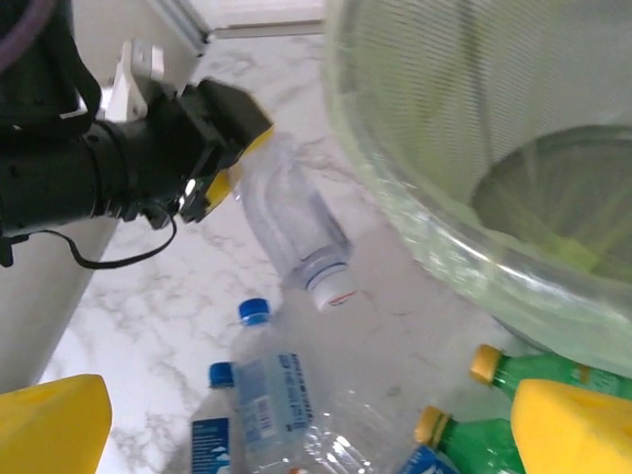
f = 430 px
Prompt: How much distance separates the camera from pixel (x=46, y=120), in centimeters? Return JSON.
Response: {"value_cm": 21.0}

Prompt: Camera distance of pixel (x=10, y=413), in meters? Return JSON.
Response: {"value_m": 0.072}

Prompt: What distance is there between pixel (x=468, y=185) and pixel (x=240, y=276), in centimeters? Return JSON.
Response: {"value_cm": 27.4}

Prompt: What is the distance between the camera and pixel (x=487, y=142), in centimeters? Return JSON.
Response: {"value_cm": 38.2}

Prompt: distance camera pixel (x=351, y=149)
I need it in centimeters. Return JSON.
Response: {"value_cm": 17.1}

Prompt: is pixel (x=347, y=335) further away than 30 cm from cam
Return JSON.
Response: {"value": true}

